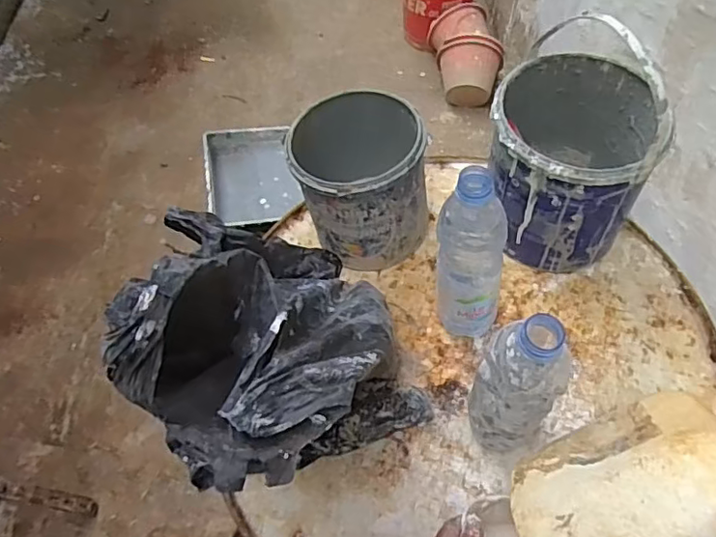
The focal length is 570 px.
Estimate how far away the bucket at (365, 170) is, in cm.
68.2
